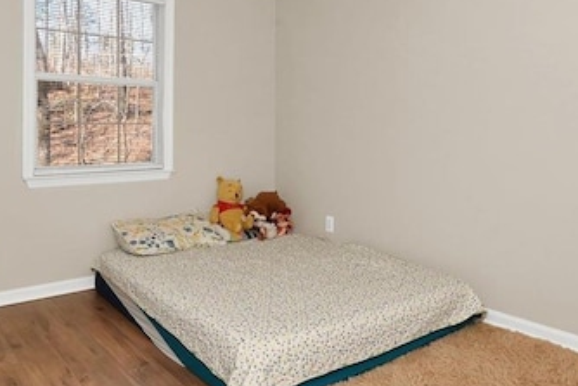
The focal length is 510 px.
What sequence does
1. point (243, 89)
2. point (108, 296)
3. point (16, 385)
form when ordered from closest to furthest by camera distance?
point (16, 385) < point (108, 296) < point (243, 89)

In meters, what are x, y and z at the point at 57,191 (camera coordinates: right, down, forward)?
(-1.62, -0.03, 3.66)

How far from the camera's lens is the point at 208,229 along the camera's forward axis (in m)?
3.98

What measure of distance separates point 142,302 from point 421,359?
5.12 ft

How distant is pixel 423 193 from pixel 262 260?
118 centimetres

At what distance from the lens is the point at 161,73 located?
404 cm

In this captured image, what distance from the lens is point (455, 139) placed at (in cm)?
316

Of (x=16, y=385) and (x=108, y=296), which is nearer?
(x=16, y=385)

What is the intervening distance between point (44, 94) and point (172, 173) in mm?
1101

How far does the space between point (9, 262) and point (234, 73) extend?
2.21 metres

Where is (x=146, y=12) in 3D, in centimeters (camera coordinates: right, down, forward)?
(-114, -145, 397)

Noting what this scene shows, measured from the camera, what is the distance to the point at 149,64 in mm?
4054

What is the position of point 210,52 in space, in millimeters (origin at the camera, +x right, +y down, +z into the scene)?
(-664, -1203, 4227)

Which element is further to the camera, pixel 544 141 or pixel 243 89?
pixel 243 89

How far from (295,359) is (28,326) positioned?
181 centimetres

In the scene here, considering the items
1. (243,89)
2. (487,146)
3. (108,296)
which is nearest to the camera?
(487,146)

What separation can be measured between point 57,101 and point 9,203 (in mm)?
778

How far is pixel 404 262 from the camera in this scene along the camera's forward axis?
3.38 metres

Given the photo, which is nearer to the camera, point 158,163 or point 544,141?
point 544,141

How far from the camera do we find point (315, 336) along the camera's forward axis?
2385 mm

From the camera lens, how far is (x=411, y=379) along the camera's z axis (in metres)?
2.46

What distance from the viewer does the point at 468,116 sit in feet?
10.1

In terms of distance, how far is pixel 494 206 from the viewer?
118 inches
